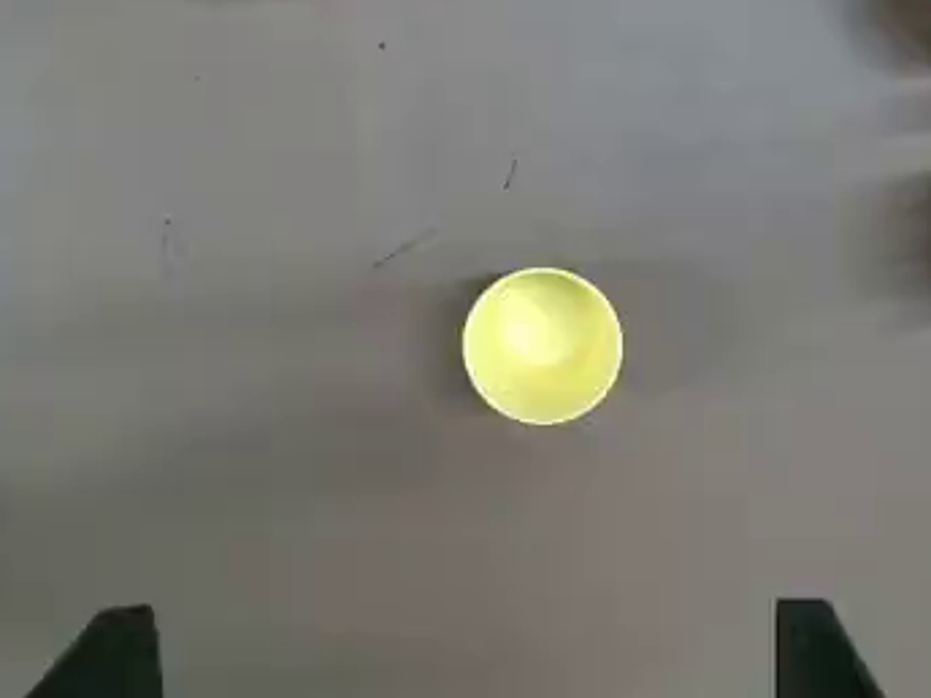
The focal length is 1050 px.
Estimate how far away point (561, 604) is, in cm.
59.9
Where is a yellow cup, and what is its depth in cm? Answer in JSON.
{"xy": [542, 344], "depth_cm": 55.7}
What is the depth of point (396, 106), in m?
0.573
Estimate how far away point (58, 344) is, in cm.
59.0
